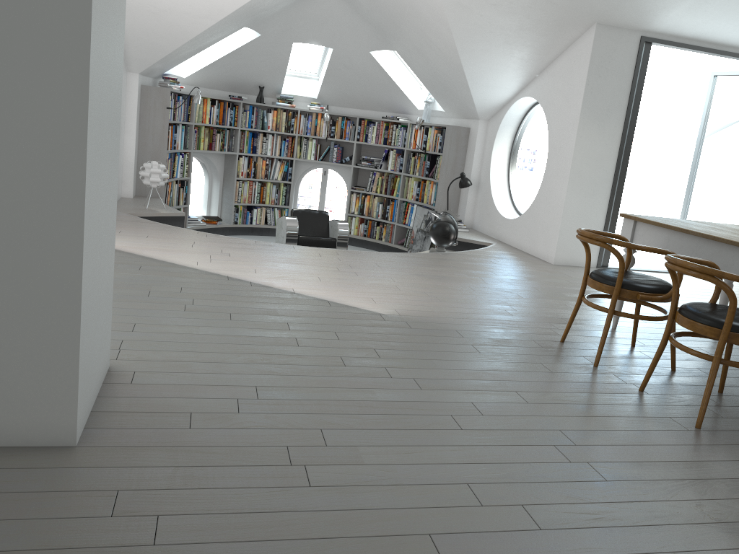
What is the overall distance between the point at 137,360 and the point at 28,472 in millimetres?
971

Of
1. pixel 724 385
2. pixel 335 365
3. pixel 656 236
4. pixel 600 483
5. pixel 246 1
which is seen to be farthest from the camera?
pixel 246 1

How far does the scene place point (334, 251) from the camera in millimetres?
6003

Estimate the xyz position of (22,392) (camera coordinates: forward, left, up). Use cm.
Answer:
(204, 110, -43)

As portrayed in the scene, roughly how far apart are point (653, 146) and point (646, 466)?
2059 cm

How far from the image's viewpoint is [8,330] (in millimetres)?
1985

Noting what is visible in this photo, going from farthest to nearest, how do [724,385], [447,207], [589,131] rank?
[447,207], [589,131], [724,385]

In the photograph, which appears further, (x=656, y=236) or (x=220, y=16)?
(x=220, y=16)

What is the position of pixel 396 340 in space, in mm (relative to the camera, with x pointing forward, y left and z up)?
(3617, -153, -466)

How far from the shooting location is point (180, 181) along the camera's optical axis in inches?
348

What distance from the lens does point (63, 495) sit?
1.84m

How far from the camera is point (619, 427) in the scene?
280 centimetres

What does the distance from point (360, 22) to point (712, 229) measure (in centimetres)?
579

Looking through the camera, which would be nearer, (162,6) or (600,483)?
(600,483)

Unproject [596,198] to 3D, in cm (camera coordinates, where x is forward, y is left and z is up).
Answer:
(672, -239, 62)

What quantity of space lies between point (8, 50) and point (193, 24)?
5.04 m

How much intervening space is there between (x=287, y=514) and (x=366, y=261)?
12.8 feet

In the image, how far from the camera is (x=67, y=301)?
6.59 feet

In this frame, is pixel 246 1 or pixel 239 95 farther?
pixel 239 95

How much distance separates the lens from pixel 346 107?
10351 mm

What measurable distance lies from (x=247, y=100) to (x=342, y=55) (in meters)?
1.78

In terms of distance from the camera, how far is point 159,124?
7.94 meters

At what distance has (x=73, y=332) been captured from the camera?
203 centimetres
